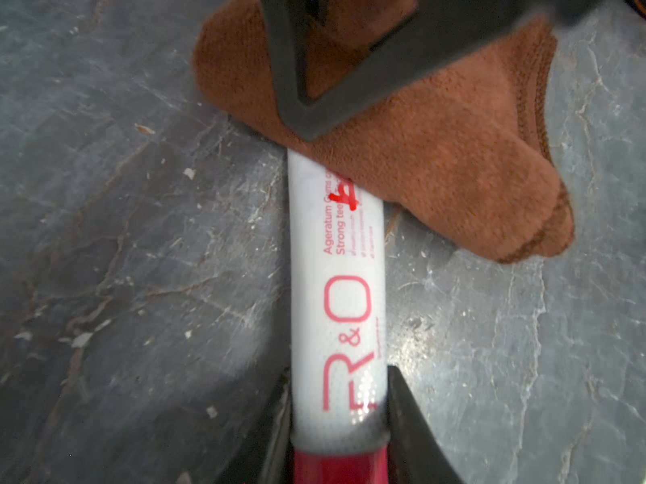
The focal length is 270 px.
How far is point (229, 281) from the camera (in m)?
0.102
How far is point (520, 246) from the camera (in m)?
0.104
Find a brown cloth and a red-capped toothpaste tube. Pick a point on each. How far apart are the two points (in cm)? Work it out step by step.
Brown cloth: pixel (444, 150), depth ≈ 9.4 cm
Red-capped toothpaste tube: pixel (336, 214), depth ≈ 9.8 cm
Gap in the image plane ≈ 4.3 cm
Depth gap = 9.8 - 9.4 = 0.4 cm
Total distance = √(gap in the image plane² + depth gap²) = √(4.3² + 0.4²) = 4.3 cm
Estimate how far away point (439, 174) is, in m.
0.097
